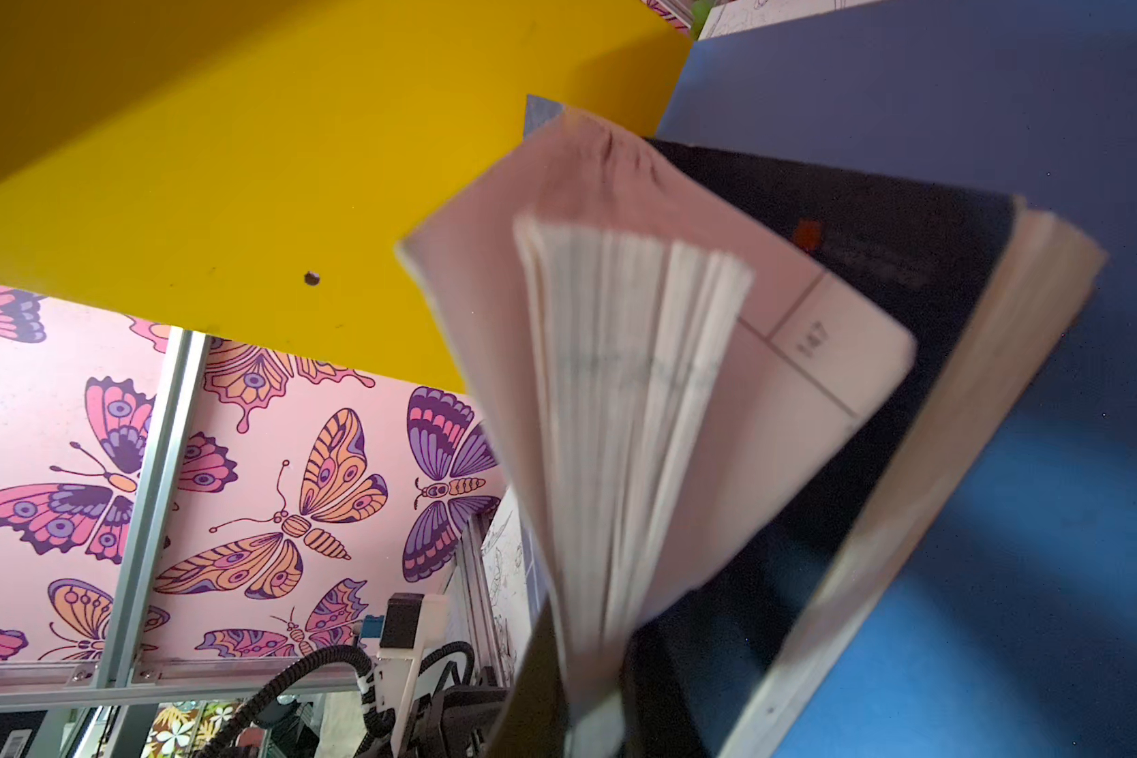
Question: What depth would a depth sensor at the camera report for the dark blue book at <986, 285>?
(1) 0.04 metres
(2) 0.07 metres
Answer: 2

